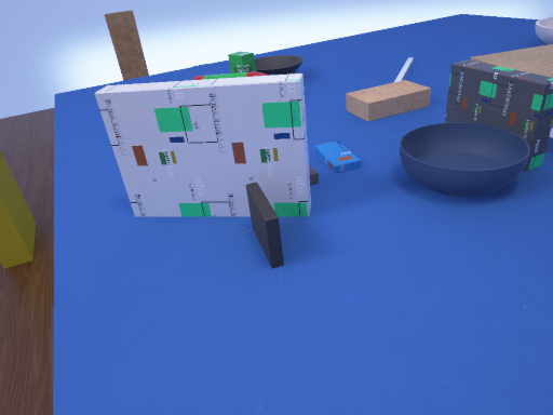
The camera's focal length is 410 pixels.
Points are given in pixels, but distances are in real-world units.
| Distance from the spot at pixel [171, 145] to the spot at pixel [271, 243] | 11.0cm |
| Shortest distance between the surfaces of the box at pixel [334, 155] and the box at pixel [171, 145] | 5.7cm |
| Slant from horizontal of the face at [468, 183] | 76° |
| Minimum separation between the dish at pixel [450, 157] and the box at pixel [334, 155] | 3.7cm |
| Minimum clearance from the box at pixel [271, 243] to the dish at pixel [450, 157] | 12.1cm |
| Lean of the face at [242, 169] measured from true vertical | 0° |
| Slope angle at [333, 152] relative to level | 1° |
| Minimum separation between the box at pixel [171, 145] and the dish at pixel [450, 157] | 7.8cm |
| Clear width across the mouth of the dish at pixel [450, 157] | 9.3cm |
